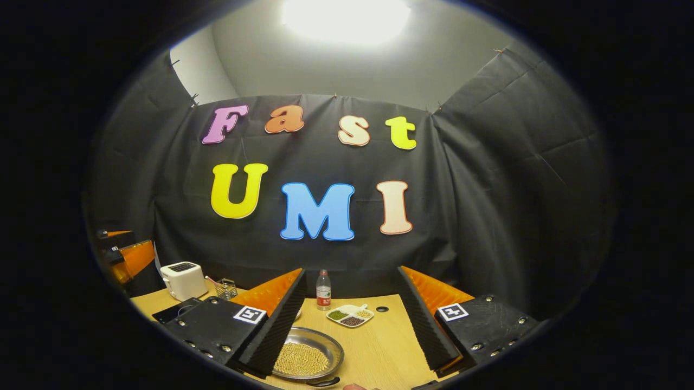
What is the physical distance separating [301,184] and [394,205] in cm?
47.3

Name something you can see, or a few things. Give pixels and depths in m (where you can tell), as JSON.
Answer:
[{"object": "small wire basket", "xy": [226, 288]}, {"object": "divided dish", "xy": [350, 316], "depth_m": 0.541}, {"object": "pot", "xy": [307, 357]}, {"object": "dark handle", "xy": [322, 383]}, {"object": "white toaster", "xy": [183, 280]}, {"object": "water bottle", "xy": [323, 290]}]

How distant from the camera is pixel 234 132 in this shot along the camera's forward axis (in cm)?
79.6

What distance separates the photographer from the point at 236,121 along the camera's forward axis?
2.669ft

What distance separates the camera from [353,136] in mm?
927

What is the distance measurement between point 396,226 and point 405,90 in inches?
77.80

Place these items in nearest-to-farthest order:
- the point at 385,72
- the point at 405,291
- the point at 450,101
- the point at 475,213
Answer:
the point at 405,291
the point at 475,213
the point at 450,101
the point at 385,72

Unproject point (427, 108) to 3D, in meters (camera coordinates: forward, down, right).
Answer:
(1.215, -0.913, 0.700)

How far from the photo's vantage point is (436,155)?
90.6 cm

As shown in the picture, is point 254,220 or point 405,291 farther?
point 254,220

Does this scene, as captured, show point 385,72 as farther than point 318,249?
Yes

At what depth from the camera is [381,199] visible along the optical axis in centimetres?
85.1

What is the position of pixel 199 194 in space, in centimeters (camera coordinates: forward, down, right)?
(68.4, -3.1, -80.5)

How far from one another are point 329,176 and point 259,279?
2.279ft

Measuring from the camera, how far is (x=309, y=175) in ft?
2.748

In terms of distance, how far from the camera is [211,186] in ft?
2.313

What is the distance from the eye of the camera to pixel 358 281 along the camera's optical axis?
74.9 centimetres

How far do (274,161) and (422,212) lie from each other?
0.819 metres
